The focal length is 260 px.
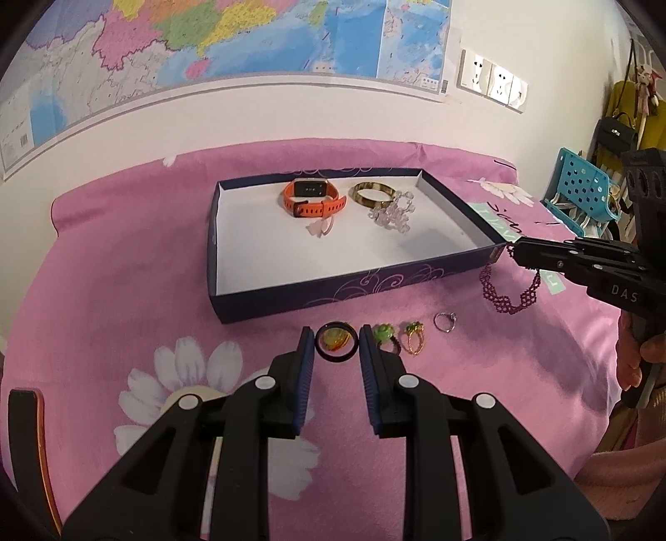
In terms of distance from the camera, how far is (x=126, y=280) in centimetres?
19.0

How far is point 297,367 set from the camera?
0.089m

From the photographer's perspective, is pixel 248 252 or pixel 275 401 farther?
pixel 248 252

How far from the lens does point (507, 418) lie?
0.180 ft

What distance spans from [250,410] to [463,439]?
0.069 meters

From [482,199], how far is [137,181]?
0.572 meters

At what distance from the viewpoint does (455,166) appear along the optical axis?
47.2 centimetres

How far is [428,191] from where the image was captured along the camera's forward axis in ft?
1.170

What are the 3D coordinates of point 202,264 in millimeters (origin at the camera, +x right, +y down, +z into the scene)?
(-125, -4, 218)

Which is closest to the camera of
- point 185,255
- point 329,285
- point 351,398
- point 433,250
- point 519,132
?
point 351,398

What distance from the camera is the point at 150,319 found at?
16.7 cm

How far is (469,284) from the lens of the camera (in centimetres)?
23.3

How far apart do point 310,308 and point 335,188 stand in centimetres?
16.8

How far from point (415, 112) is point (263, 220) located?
350 mm

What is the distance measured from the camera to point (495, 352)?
17.7 centimetres

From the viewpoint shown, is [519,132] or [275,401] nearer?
[275,401]

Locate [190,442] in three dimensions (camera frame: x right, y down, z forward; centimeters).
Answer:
(-4.0, 4.8, 4.9)

